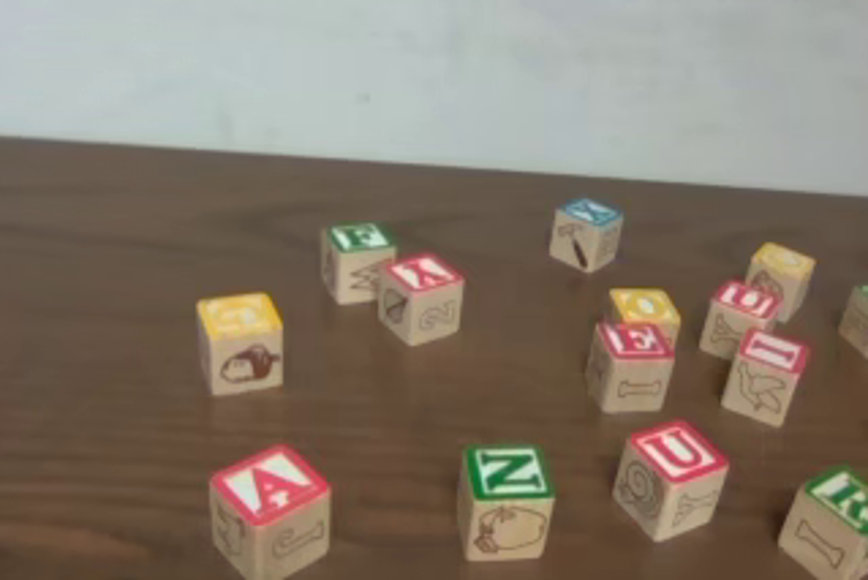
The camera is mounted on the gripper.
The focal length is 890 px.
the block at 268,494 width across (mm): 42
